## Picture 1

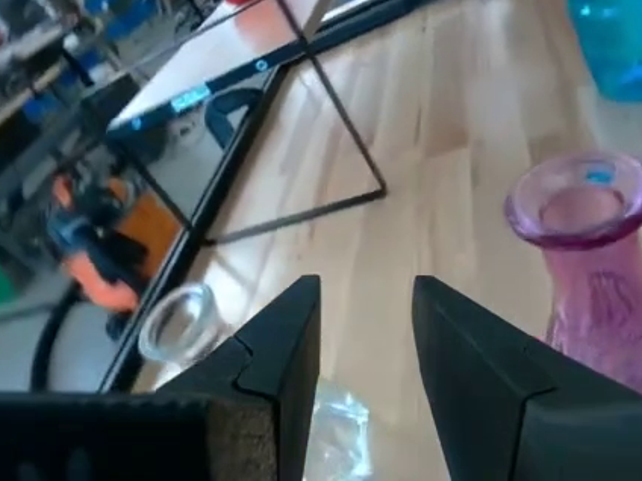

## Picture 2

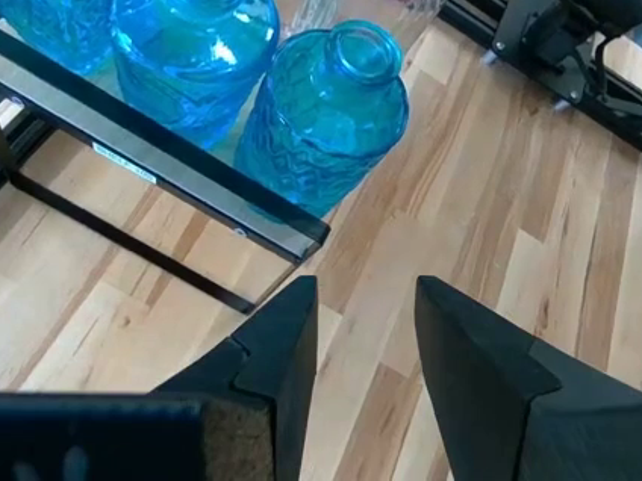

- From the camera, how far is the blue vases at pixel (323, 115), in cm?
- roughly 18.8 cm
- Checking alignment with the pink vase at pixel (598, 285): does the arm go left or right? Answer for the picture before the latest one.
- right
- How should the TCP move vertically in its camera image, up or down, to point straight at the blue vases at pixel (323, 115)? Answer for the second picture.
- up
